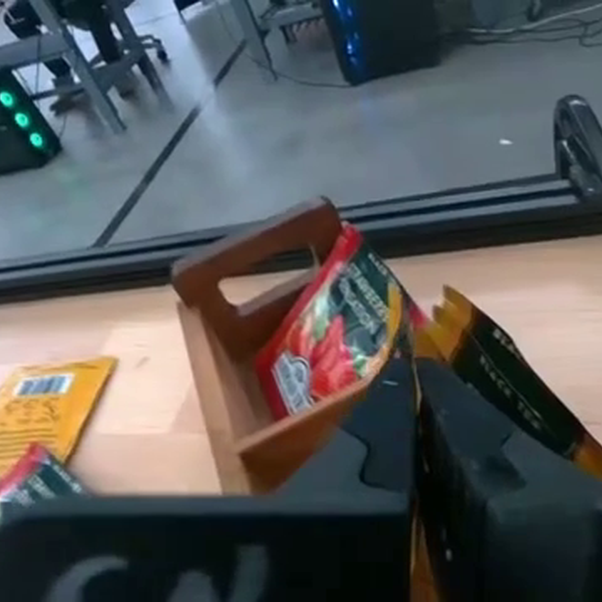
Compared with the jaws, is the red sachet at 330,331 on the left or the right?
Left.
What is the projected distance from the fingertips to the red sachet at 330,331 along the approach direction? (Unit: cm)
8.5 cm.
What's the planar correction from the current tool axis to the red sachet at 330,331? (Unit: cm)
Left: 2.3 cm / down: 2.4 cm.
